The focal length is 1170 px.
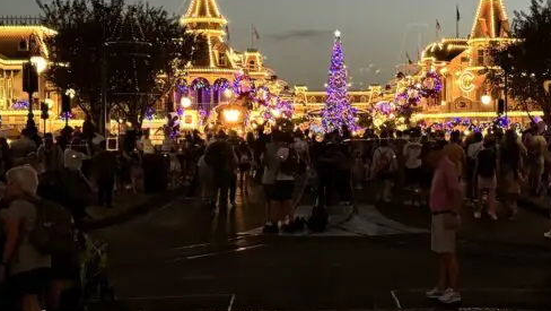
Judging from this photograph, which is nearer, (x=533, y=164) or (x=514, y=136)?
(x=514, y=136)

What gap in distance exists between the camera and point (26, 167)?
32.9 feet

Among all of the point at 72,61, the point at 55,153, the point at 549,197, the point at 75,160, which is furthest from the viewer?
the point at 72,61

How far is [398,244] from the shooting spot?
734 inches

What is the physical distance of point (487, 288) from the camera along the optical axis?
13.7m

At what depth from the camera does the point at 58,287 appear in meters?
10.6

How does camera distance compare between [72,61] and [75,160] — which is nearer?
[75,160]

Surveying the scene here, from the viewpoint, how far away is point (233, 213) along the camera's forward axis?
85.9 ft

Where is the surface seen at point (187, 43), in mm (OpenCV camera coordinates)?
(-4706, -6042, 63841)

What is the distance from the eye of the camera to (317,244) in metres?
18.9

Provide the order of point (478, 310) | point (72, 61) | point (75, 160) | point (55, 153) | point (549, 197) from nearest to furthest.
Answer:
point (478, 310) → point (55, 153) → point (75, 160) → point (549, 197) → point (72, 61)

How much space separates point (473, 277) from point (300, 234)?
6037 mm

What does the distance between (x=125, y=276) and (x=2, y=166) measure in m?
7.46

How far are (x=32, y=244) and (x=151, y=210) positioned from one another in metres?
17.9

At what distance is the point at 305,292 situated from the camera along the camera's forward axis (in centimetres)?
1358

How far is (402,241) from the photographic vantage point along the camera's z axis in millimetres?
19189

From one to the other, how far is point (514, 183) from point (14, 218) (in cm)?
1524

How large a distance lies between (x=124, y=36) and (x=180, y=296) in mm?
47531

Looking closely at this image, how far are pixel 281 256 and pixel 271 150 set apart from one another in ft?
12.9

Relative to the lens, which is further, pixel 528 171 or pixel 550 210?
pixel 528 171

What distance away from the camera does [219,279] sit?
1484 cm

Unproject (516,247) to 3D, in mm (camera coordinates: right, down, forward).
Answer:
(3780, 1441, 18234)

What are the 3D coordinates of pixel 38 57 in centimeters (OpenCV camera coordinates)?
(-733, -306, 3716)
